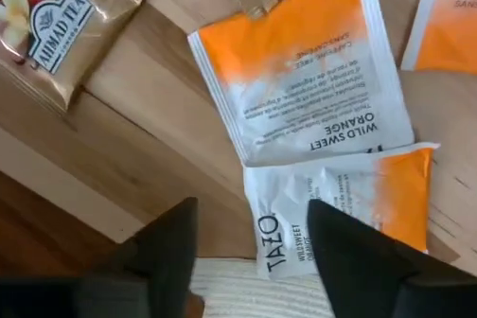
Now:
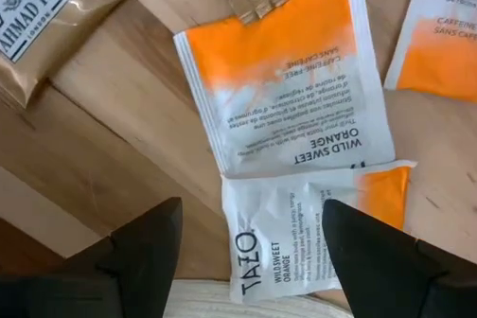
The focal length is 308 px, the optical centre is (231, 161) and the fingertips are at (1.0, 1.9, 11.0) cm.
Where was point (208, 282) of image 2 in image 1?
[237, 260]
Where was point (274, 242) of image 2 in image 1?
[295, 224]
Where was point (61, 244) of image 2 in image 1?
[109, 228]
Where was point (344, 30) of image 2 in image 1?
[354, 15]
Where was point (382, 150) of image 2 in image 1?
[400, 133]
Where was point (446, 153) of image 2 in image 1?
[474, 132]
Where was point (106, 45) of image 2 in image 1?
[129, 51]
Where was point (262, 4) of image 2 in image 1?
out of view
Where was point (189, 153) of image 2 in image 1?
[211, 144]
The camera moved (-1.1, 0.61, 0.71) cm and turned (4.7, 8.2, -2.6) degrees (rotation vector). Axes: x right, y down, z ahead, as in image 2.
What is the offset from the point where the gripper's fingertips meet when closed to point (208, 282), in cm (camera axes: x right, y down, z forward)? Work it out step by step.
In image 1: (237, 260)
Lens distortion: small
Without the rotation = (237, 260) rotated by (-4.7, -8.2, 2.6) degrees = (187, 289)
Parallax in x = 187 - 208 = -21 px
Pixels from centre = 187 - 231 = -44 px
Depth = (focal length * move right - pixels from centre * move ahead) / parallax = (308 * (-1.1) - (-44) * 0.71) / (-21) = (-338.8 - (-31.24)) / (-21) = -307.56 / (-21) = 14.6 cm
Right of the camera = (x - centre x) * depth / focal length = (208 - 231) * 14.6 / 308 = -1.1 cm
Down from the camera = (y - centre y) * depth / focal length = (282 - 161) * 14.6 / 308 = 5.7 cm
Offset = (right, down, depth) - fingertips = (-1.1, 5.7, 14.6) - (1.0, 1.9, 11.0) = (-2.1, 3.8, 3.6) cm
If I closed now, would that point be between the fingertips? no
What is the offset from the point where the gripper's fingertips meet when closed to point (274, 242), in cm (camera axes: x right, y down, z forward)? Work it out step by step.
In image 1: (295, 224)
Lens distortion: small
Without the rotation = (295, 224) rotated by (-4.7, -8.2, 2.6) degrees = (247, 251)
Parallax in x = 247 - 274 = -27 px
Pixels from centre = 247 - 231 = 16 px
Depth = (focal length * move right - pixels from centre * move ahead) / parallax = (308 * (-1.1) - 16 * 0.71) / (-27) = (-338.8 - 11.36) / (-27) = -350.16 / (-27) = 13.0 cm
Right of the camera = (x - centre x) * depth / focal length = (274 - 231) * 13.0 / 308 = 1.8 cm
Down from the camera = (y - centre y) * depth / focal length = (242 - 161) * 13.0 / 308 = 3.4 cm
Offset = (right, down, depth) - fingertips = (1.8, 3.4, 13.0) - (1.0, 1.9, 11.0) = (0.8, 1.5, 2.0) cm
If I closed now, would that point be between the fingertips? no
